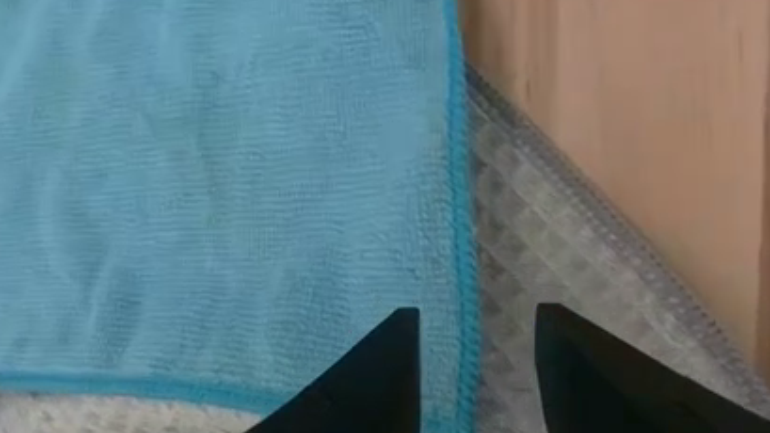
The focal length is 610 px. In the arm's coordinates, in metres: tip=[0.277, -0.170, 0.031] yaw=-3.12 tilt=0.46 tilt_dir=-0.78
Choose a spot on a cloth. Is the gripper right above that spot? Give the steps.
Cloth: pixel (565, 255)
Spot straight below the gripper: (512, 302)
Gap right in the picture ≈ 0.012 m
Gap up in the picture ≈ 0.012 m
Picture right, in the arm's axes = (cos(yaw), sin(yaw)) = (cos(-3.12), sin(-3.12)) = (-1.000, -0.022)
Picture up, in the arm's axes = (-sin(yaw), cos(yaw)) = (0.022, -1.000)
Move = gap right × picture right + gap up × picture up = 0.012 × (-1.000, -0.022) + 0.012 × (0.022, -1.000) = (-0.012, -0.012) m
Goal = tip + move = (0.277, -0.170) + (-0.012, -0.012) = (0.265, -0.182) m
Distance to move = √((-0.012)² + (-0.012)²) = 0.017 m
Lined up (within 0.02 m)? 0.017 < 0.02, so yes
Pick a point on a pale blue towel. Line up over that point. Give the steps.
Pale blue towel: pixel (138, 128)
Spot straight below the gripper: (512, 302)
Gap right in the picture ≈ -0.110 m
Gap up in the picture ≈ 0.046 m
Picture right, in the arm's axes = (cos(yaw), sin(yaw)) = (cos(-3.12), sin(-3.12)) = (-1.000, -0.022)
Picture up, in the arm's axes = (-sin(yaw), cos(yaw)) = (0.022, -1.000)
Move = gap right × picture right + gap up × picture up = -0.110 × (-1.000, -0.022) + 0.046 × (0.022, -1.000) = (0.111, -0.044) m
Goal = tip + move = (0.277, -0.170) + (0.111, -0.044) = (0.388, -0.214) m
Distance to move = √(0.111² + (-0.044)²) = 0.119 m
Already lined up (within 0.02 m)? 0.119 ≥ 0.02, so no
